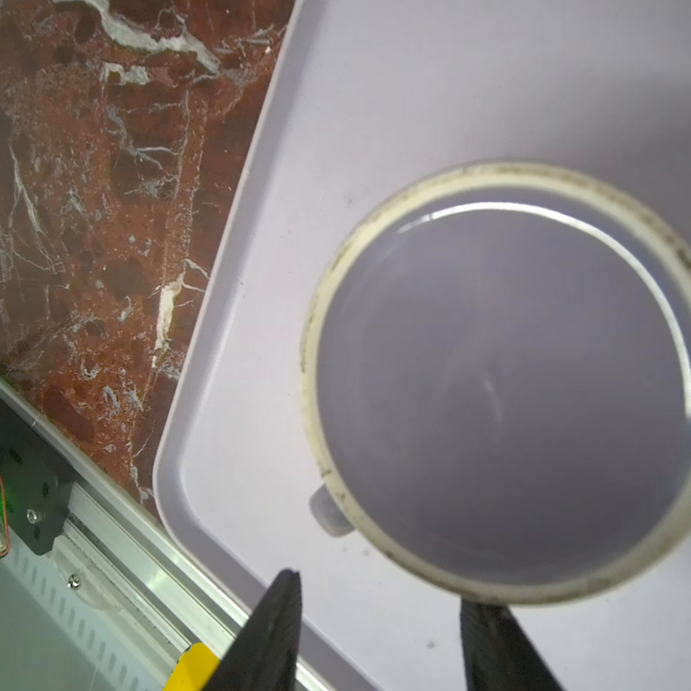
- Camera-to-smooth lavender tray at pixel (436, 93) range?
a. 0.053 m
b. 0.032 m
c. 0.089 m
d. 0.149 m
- d
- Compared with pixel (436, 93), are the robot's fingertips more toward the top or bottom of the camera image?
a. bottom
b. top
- a
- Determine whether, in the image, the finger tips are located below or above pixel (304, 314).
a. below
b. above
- a
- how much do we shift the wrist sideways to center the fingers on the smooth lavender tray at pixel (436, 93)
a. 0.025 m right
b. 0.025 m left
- a
